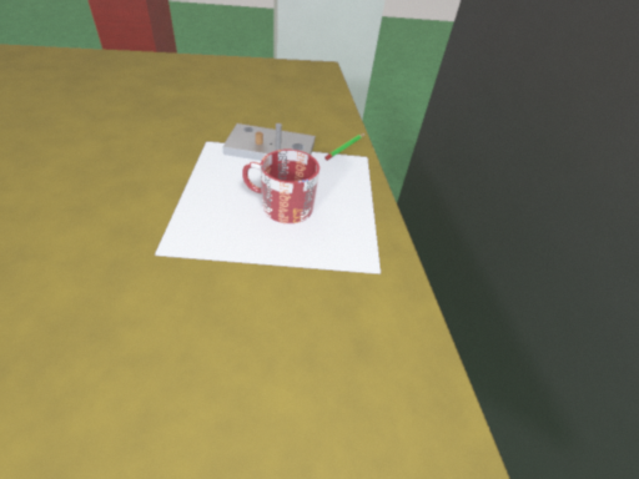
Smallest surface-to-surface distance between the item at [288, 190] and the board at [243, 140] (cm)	7.1
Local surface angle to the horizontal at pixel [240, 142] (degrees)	1
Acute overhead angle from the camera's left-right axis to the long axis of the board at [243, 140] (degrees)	8
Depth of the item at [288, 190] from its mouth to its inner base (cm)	7.3
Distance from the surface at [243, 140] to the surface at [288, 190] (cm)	22.7
